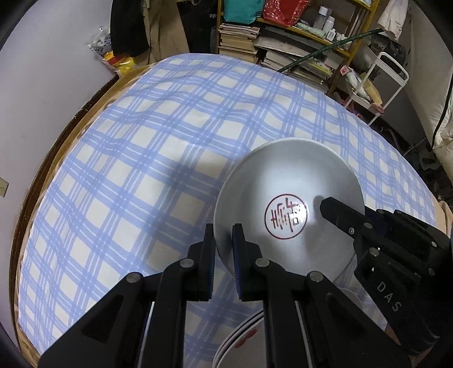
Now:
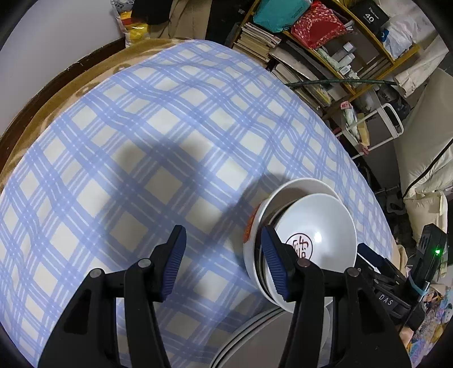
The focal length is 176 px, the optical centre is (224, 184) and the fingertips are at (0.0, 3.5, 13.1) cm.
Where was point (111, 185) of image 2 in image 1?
[109, 200]
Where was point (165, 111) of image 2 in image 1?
[143, 128]
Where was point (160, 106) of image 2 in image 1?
[139, 125]
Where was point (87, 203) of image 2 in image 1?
[94, 218]
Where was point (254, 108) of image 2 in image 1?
[230, 98]
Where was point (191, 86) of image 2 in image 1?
[165, 99]
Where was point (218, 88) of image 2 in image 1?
[189, 92]
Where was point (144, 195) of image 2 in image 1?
[134, 202]
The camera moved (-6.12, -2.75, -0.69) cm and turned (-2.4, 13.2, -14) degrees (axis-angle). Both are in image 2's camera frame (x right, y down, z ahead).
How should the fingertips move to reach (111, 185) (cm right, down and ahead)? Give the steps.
Match in image 1: (109, 200)
Lens distortion: too large to triangulate
Depth by eye ≈ 14.7 cm
Right of the camera ≈ -11.1 cm
Down from the camera ≈ 0.1 cm
Offset = (right, down, depth) - fingertips = (-11.1, 0.1, 14.7) - (0.0, 3.5, 13.1) = (-11.1, -3.4, 1.6) cm
Between the fingers? no
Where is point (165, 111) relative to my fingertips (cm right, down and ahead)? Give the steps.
Match in image 1: (143, 128)
Lens distortion: significant, but it mostly cancels in the depth
Without the rotation = (143, 128) rotated by (2.4, -13.2, 14) degrees = (106, 85)
Shift in x = 106 - 165 = -59 px
Pixels from centre = 106 - 224 = -118 px
Depth = (focal length × move right - pixels from centre × move ahead) / shift = (176 × (-6.12) - (-118) × (-0.69)) / (-59) = (-1077.12 - 81.42) / (-59) = -1158.54 / (-59) = 19.6 cm
Right of the camera ≈ -7.4 cm
Down from the camera ≈ -9.1 cm
Offset = (right, down, depth) - fingertips = (-7.4, -9.1, 19.6) - (0.0, 3.5, 13.1) = (-7.4, -12.6, 6.5) cm
Between the fingers? no
